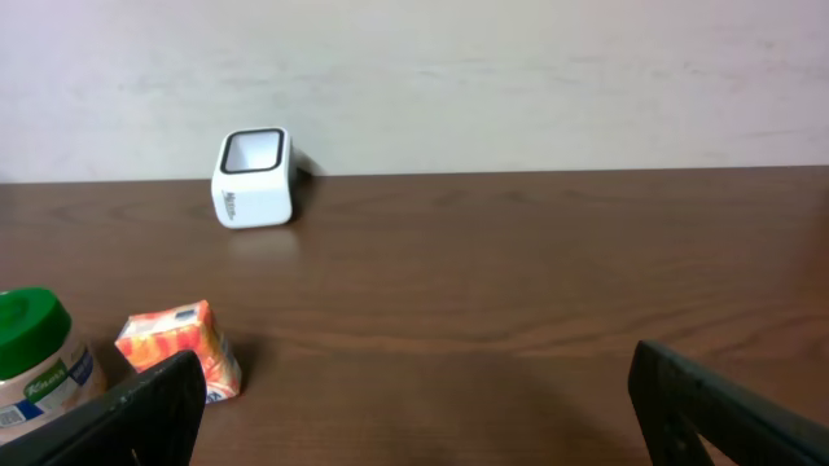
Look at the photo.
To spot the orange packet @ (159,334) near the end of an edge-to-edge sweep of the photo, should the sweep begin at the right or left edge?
right
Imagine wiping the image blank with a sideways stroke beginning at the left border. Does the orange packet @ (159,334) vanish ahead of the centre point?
yes
